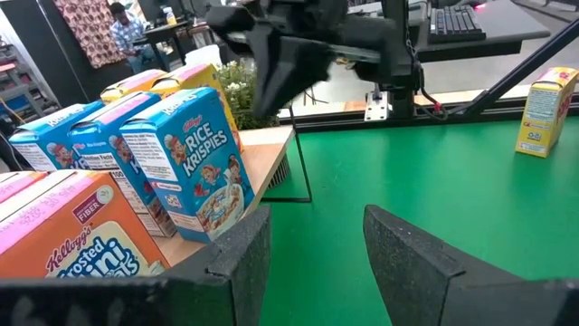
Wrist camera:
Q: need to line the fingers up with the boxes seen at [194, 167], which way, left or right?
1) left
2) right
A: 1) left
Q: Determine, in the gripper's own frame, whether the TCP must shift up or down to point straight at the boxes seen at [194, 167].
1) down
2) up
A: 1) down
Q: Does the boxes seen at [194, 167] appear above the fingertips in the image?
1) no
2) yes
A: 2) yes
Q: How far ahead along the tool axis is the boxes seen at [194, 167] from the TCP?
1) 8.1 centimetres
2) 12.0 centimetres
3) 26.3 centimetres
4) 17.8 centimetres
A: 2) 12.0 centimetres
